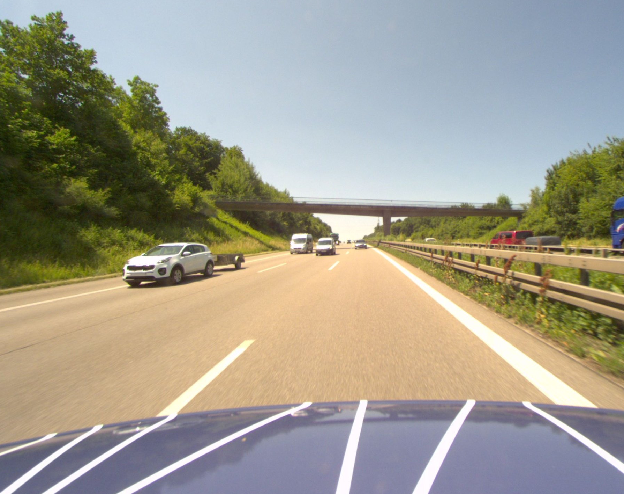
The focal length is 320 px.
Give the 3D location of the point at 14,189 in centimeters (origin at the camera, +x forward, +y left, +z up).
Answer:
(2220, 1734, 345)

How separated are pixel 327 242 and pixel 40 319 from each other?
27241mm

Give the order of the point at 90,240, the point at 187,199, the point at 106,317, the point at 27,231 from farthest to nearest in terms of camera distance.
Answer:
the point at 187,199 → the point at 90,240 → the point at 27,231 → the point at 106,317

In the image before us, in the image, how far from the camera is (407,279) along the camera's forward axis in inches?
473

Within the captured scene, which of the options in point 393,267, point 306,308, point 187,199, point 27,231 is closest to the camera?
point 306,308

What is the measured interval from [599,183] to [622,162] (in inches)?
194

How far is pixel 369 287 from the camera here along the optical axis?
34.9ft

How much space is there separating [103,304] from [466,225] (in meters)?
78.2

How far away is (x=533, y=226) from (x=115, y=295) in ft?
167

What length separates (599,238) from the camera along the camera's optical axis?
30729 millimetres

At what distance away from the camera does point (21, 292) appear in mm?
13918

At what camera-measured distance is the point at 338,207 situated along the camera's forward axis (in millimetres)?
54926

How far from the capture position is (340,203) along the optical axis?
5442cm

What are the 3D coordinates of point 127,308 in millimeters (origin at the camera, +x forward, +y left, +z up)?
(9701, 4881, -1664)

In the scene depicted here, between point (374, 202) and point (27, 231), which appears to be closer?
point (27, 231)

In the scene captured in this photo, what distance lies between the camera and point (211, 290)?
12279mm

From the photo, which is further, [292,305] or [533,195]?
[533,195]

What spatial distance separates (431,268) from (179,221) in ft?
106

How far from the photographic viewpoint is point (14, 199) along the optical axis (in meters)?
23.0

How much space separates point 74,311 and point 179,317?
11.9ft

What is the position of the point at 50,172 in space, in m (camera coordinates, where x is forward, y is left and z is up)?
(25.19, 17.58, 5.13)

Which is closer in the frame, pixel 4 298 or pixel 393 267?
pixel 4 298

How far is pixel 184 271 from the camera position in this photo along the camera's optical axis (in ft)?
46.3
